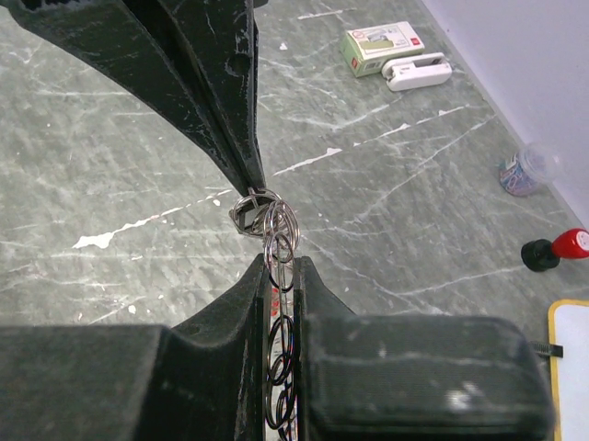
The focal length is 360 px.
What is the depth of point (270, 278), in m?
0.129
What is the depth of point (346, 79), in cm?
52.0
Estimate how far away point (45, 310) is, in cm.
34.1
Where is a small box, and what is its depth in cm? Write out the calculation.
Position in the image: (366, 48)
Edge pixels: (344, 56), (420, 38)
Size in pixels = √((420 - 344)² + (56 - 38)²) = 78 px
Physical size ≈ 11.7 cm
Distance = focal length × physical size / size in pixels = 360 × 11.7 / 78 = 54.0 cm
